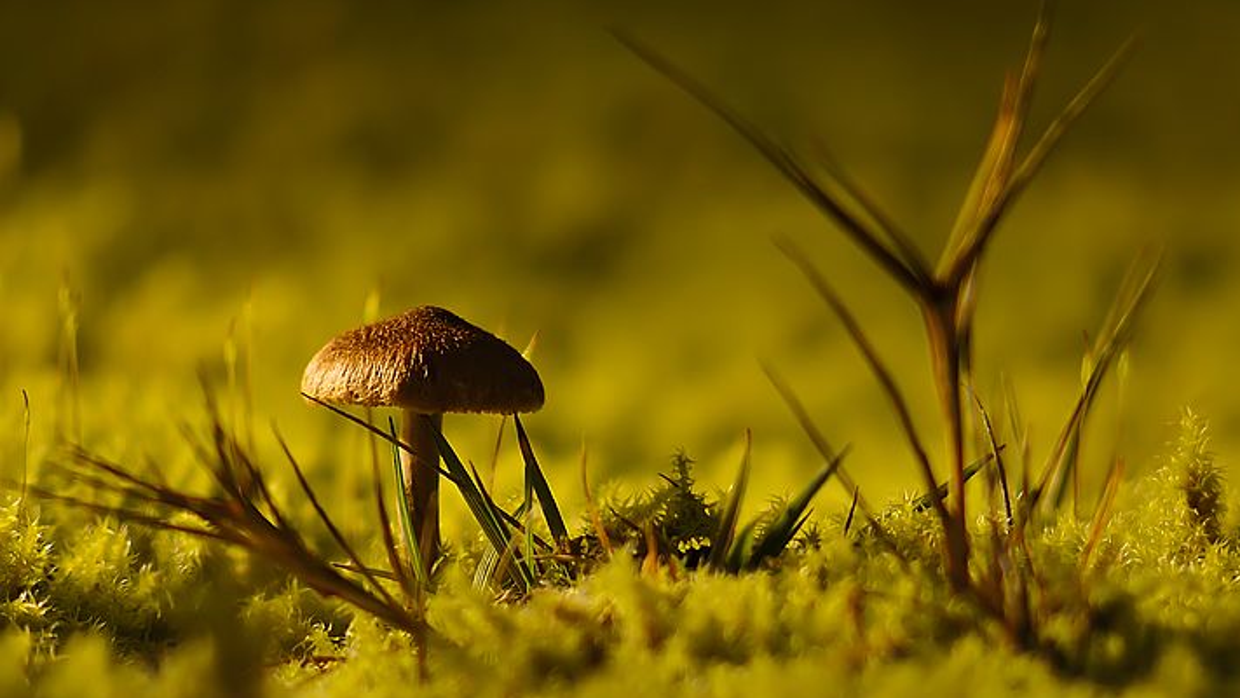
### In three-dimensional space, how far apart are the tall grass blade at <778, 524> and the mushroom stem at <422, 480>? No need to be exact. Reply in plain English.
3 cm

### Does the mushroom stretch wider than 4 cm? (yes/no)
no

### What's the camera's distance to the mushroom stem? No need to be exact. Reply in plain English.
The camera is 20 cm from the mushroom stem.

